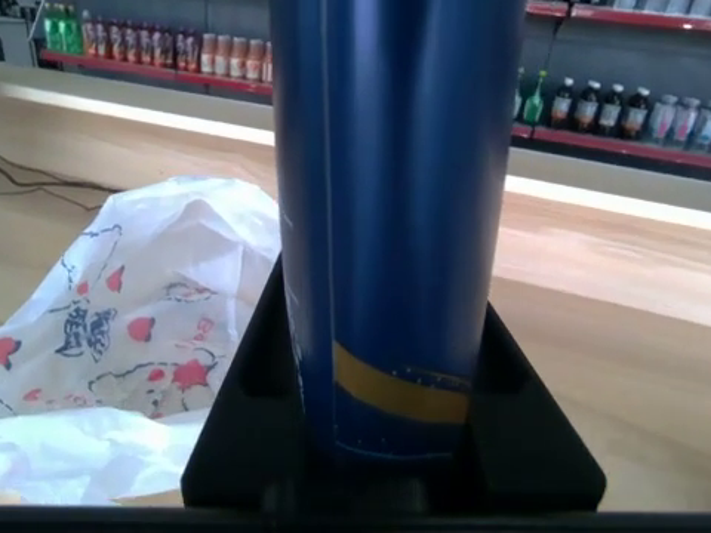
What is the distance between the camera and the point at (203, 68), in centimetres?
228 centimetres
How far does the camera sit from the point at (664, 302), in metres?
0.67 metres
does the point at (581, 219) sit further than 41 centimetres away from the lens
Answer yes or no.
Yes
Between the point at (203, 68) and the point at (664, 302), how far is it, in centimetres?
222 centimetres
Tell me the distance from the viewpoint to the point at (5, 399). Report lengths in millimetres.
312 millimetres
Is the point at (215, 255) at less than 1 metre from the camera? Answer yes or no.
Yes
